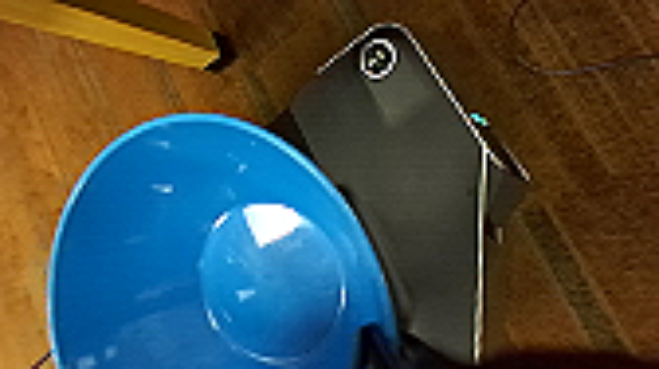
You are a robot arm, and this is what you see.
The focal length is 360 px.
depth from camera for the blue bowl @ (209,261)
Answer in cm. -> The camera is 19.9cm from the blue bowl @ (209,261).
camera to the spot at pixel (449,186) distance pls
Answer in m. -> About 0.475m.
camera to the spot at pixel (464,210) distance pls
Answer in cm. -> Roughly 46.5cm.
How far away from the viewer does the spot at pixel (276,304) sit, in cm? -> 18.4cm or so.
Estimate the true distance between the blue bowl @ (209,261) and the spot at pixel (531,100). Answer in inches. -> They're about 27.7in apart.
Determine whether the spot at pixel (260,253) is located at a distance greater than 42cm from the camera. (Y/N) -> N
